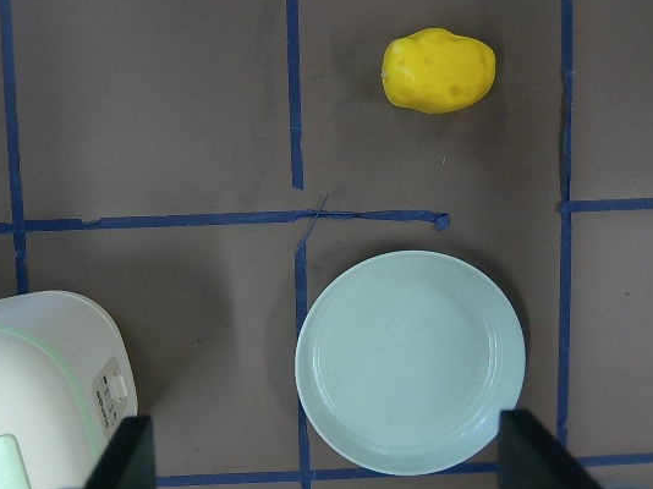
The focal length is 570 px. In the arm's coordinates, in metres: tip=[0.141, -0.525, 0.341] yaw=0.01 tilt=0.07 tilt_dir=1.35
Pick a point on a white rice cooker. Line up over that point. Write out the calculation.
White rice cooker: at (10, 391)
Spot straight below the gripper: (289, 275)
Offset right in the picture ~ -0.164 m
Offset up in the picture ~ -0.040 m
Picture right, in the arm's axes = (cos(yaw), sin(yaw)) = (cos(0.01), sin(0.01)) = (1.000, 0.010)
Picture up, in the arm's axes = (-sin(yaw), cos(yaw)) = (-0.010, 1.000)
Move = offset right * picture right + offset up * picture up = -0.164 * (1.000, 0.010) + (-0.040) * (-0.010, 1.000) = (-0.164, -0.042) m
Goal = tip + move = (0.141, -0.525) + (-0.164, -0.042) = (-0.023, -0.567) m
Distance to move = sqrt((-0.164)**2 + (-0.042)**2) = 0.169 m
Lined up before moving (within 0.02 m)? 0.169 >= 0.02, so no
